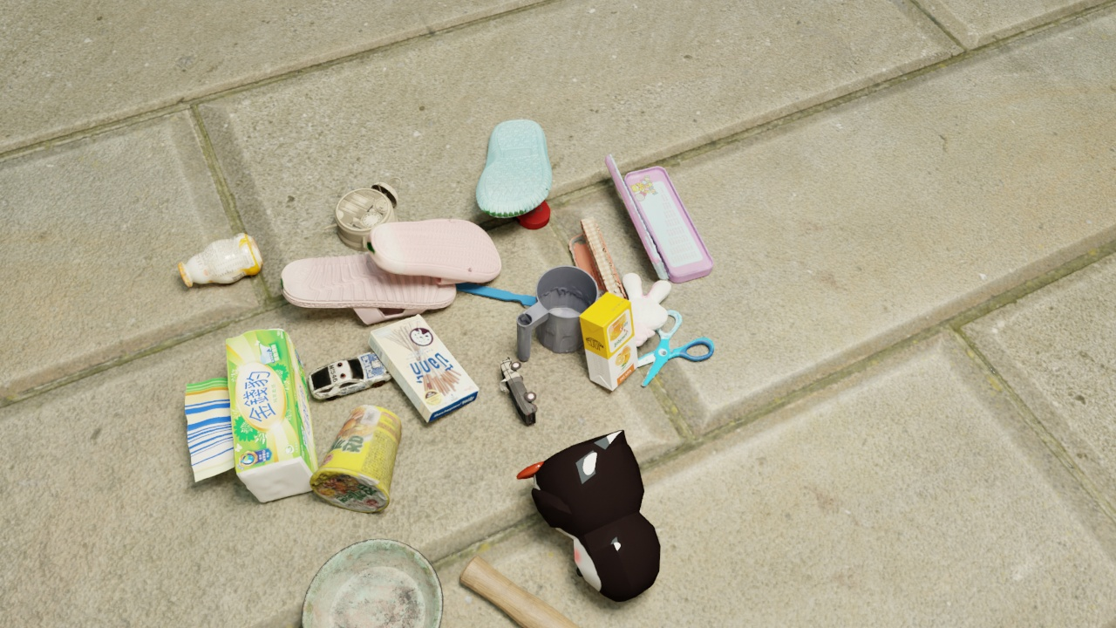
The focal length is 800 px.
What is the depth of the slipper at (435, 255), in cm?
112.5
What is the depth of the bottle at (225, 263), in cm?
114.2
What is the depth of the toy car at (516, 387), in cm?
106.7
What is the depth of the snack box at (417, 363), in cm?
107.8
